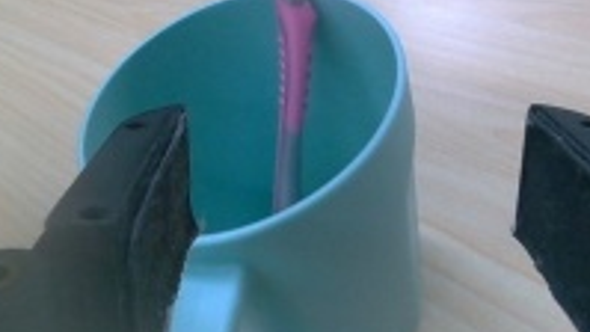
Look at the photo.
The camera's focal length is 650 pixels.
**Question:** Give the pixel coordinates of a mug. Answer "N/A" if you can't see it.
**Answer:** (324, 235)

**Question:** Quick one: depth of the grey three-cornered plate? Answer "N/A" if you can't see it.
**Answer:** N/A

